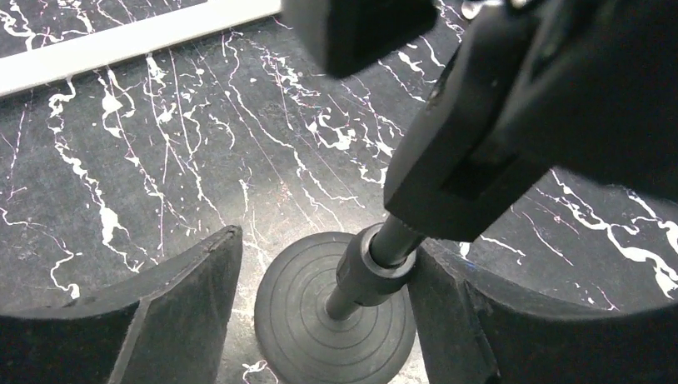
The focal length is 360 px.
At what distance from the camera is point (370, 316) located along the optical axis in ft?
0.823

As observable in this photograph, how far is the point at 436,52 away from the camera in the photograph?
0.372 metres

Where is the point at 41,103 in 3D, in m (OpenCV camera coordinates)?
(-0.250, -0.074, 0.290)

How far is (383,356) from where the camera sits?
24.1 cm

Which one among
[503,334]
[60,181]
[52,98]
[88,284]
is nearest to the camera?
[503,334]

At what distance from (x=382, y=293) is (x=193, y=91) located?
270 mm

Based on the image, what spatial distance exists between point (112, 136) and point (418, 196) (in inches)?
11.91

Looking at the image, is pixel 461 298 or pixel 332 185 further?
pixel 332 185

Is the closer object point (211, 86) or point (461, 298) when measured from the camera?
point (461, 298)

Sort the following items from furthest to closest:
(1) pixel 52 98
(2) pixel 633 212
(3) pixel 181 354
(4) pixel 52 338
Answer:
(2) pixel 633 212
(1) pixel 52 98
(3) pixel 181 354
(4) pixel 52 338

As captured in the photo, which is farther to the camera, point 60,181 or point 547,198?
point 547,198

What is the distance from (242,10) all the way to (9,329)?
1.169 feet

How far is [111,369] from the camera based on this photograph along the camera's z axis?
2.37 inches

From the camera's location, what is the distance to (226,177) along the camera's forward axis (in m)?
0.282

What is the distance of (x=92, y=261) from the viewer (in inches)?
9.55

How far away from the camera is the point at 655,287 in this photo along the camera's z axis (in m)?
0.288

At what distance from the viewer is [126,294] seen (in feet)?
0.256

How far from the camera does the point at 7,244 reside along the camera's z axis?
24.0cm

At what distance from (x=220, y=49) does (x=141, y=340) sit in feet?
1.066

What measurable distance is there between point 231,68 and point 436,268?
0.291m

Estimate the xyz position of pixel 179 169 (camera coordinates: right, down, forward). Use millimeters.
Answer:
(-126, -18, 281)

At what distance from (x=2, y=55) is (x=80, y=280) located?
23.0cm

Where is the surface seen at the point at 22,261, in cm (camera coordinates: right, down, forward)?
(-21.8, 4.7, 23.6)
